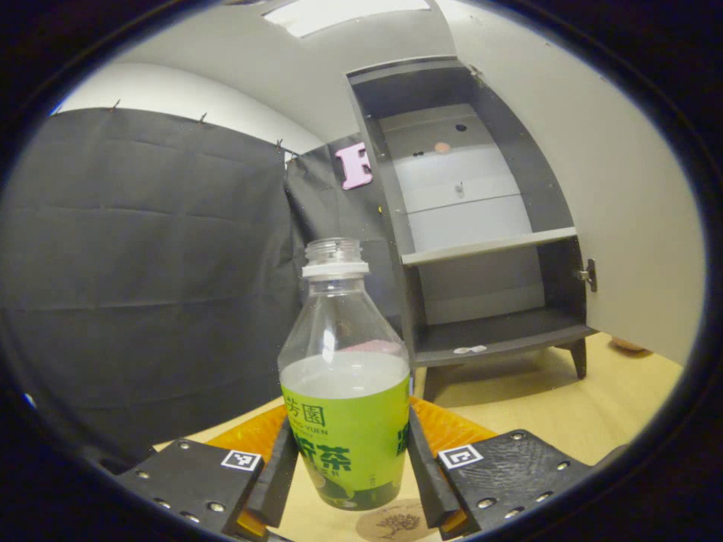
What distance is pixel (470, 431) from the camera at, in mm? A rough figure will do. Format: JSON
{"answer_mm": 84}
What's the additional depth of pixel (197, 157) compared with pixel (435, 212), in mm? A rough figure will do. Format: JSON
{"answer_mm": 185}
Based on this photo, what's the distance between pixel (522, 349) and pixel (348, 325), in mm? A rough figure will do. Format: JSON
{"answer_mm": 398}
